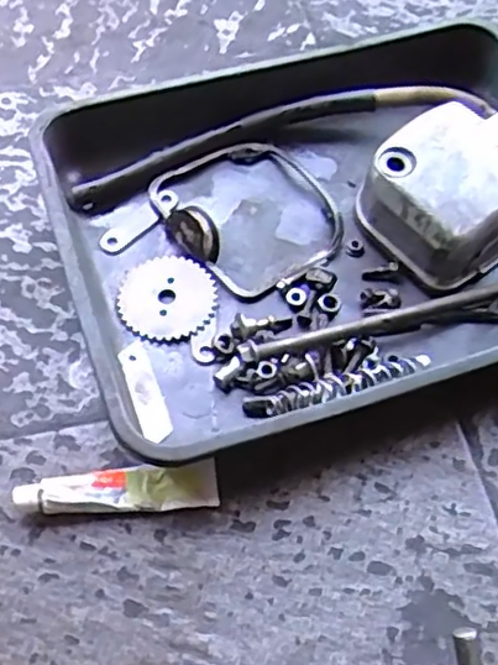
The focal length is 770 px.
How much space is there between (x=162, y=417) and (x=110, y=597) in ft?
0.35

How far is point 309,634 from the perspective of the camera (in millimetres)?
396

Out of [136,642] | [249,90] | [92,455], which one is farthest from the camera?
[249,90]

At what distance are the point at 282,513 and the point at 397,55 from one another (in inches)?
13.63

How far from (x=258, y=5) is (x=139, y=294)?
0.33 m

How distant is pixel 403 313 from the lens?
48.0 centimetres

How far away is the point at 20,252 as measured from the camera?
521mm

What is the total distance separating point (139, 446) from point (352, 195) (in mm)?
263

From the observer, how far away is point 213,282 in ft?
1.66

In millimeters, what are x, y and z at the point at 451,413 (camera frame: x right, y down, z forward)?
(127, 51, 477)

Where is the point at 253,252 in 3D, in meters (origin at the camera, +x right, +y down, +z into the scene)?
(0.003, -0.054, 0.521)

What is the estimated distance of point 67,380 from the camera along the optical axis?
1.548ft

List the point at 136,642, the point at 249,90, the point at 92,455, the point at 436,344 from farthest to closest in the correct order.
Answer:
the point at 249,90, the point at 436,344, the point at 92,455, the point at 136,642

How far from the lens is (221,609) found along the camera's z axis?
1.318 ft

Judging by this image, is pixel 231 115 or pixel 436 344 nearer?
pixel 436 344

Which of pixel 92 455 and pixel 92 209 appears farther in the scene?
pixel 92 209

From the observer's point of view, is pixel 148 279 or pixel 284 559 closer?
pixel 284 559

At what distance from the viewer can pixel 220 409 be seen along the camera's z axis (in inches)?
18.17

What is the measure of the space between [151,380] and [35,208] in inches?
6.50

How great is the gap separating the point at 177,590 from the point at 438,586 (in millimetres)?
141

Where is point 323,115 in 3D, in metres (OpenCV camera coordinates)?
(0.055, -0.162, 0.578)

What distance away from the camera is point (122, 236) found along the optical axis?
52.8 cm

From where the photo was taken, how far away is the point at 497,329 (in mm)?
494
